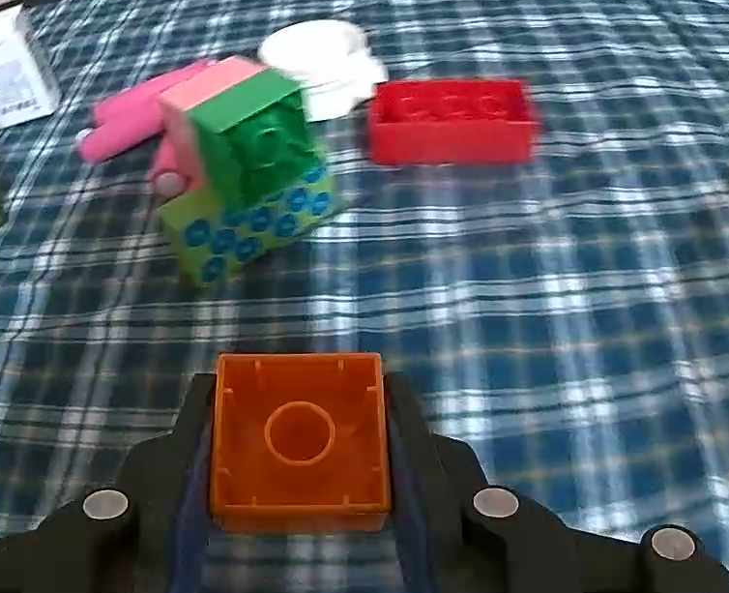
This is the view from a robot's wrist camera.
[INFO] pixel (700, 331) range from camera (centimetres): 17.2
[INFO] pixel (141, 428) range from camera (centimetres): 16.8
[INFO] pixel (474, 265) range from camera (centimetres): 19.6
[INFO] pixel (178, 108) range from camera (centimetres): 16.6
